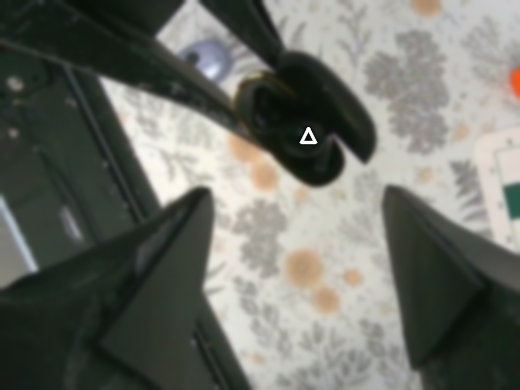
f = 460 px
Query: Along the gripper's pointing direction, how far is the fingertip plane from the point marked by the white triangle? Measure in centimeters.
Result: 3.0 cm.
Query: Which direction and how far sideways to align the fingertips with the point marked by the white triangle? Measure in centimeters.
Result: Right by 0.4 cm.
